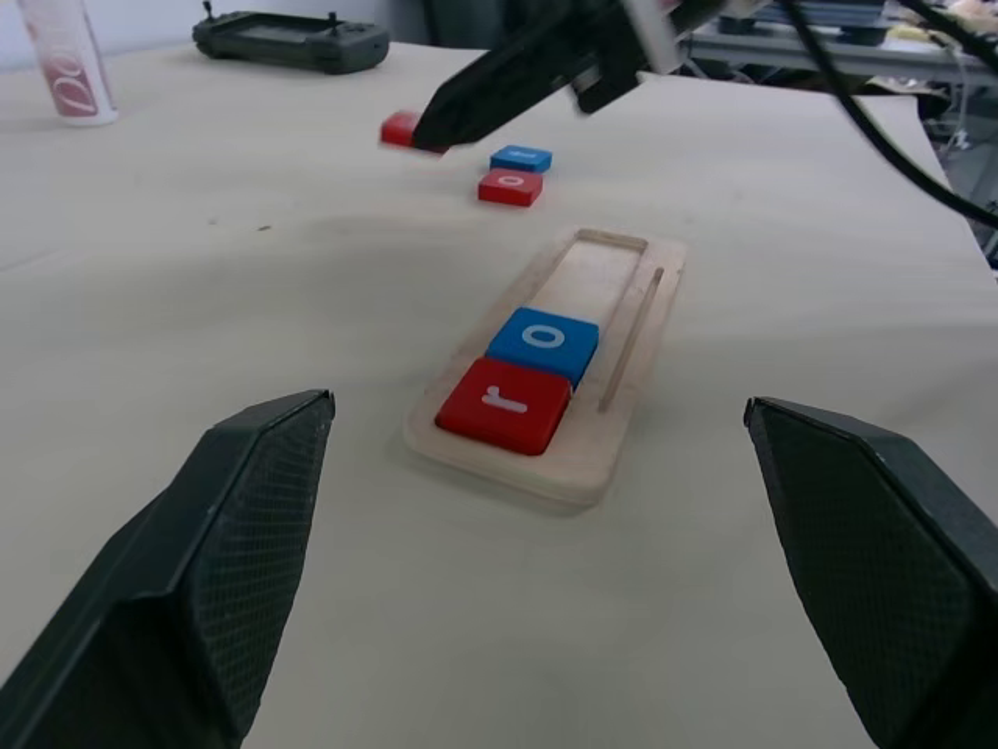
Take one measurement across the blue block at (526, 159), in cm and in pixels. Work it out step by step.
True span ~ 3.7 cm
Opposite edges: (491, 155), (551, 162)
Apparent span = sqrt((551 - 491)**2 + (162 - 155)**2) = 60 px
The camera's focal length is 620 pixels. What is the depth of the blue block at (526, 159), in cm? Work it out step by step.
Distance = focal length * true span / apparent span = 620 * 3.7 / 60 = 38.2 cm
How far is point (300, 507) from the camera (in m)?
0.085
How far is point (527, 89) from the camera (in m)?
0.245
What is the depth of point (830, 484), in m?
0.078
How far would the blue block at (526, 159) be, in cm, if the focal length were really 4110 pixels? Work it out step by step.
Distance = focal length * true span / apparent span = 4110 * 3.7 / 60 = 253.4 cm
